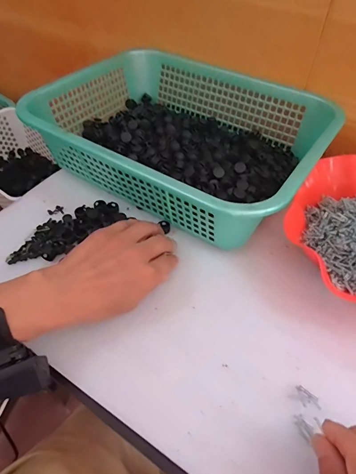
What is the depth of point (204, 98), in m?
0.45
